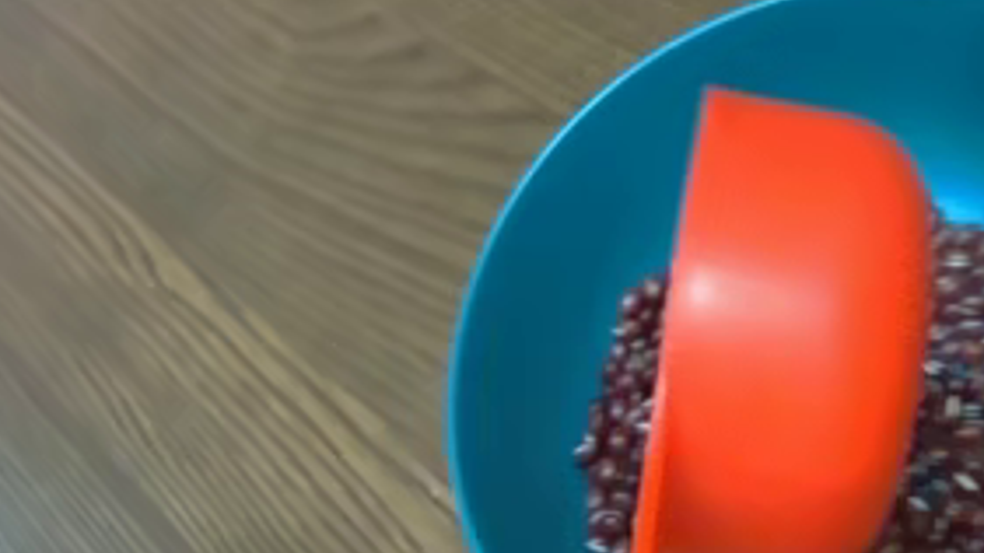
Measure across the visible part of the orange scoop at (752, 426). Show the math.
Actual span ~ 3.0 cm
Endpoints: (654, 412), (903, 448)
Span in the image = sqrt((903 - 654)**2 + (448 - 412)**2) = 252 px
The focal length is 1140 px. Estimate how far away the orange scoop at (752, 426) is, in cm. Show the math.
Distance = focal length * actual span / span in the image = 1140 * 3.0 / 252 = 13.6 cm
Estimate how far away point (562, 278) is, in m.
0.276
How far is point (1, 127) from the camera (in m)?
0.500
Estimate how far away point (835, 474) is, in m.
0.128
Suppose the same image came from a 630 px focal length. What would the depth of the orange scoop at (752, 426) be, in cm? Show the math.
Distance = focal length * actual span / span in the image = 630 * 3.0 / 252 = 7.5 cm
